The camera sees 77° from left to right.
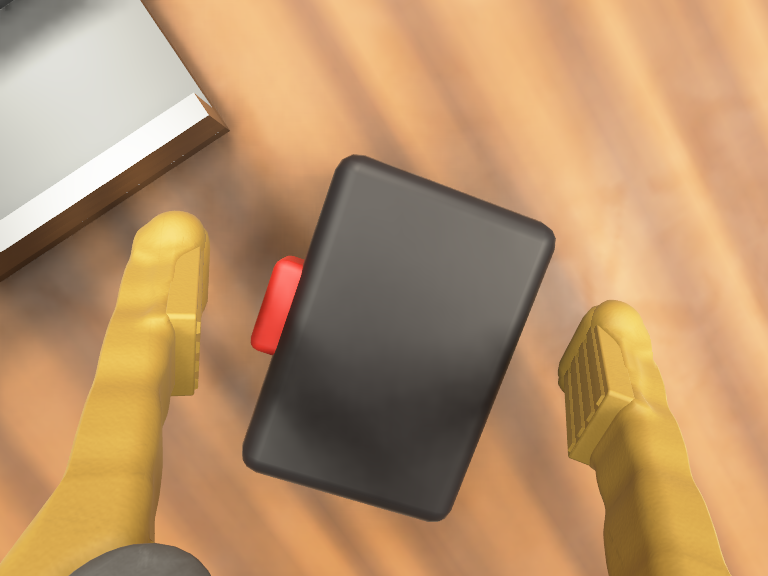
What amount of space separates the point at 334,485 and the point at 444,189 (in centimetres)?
8.4

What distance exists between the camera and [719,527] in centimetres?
19.8

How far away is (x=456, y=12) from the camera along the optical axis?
0.534 feet

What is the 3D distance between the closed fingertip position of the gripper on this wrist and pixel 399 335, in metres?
0.013

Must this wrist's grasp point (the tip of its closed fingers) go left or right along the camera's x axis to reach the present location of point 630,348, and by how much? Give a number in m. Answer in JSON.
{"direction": "right", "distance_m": 0.057}

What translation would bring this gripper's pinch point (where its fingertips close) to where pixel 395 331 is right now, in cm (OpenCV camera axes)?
(-0.1, 0.8, -1.0)

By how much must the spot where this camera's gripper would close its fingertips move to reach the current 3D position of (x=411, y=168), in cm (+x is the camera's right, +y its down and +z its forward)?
(0.6, -4.5, 3.3)

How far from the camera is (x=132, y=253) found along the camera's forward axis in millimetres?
109

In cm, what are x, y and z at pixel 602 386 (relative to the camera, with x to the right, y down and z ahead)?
(4.8, 2.2, 10.6)

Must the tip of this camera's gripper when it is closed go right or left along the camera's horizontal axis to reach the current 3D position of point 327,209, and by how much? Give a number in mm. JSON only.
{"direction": "left", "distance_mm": 18}

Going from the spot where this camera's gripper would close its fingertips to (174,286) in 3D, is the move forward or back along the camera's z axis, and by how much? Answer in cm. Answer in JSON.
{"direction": "back", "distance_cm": 3.6}

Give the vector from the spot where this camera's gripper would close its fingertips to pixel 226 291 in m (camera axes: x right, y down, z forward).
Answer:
(-0.059, -0.002, 0.035)

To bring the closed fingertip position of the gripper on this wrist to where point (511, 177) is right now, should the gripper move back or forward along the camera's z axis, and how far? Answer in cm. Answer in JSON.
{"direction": "forward", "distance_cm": 3.6}

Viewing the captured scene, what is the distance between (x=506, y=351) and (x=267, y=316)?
64mm

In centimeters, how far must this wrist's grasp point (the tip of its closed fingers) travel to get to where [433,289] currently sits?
1.5

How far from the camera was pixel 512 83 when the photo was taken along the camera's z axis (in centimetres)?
16.7

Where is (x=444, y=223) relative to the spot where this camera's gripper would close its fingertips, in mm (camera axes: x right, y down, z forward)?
(12, -20, -13)

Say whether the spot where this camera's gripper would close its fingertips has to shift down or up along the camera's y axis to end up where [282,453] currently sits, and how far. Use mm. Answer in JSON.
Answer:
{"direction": "down", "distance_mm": 40}

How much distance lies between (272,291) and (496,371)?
2.47 inches

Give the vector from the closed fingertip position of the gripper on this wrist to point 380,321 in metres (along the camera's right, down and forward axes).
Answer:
(-0.005, 0.005, -0.011)
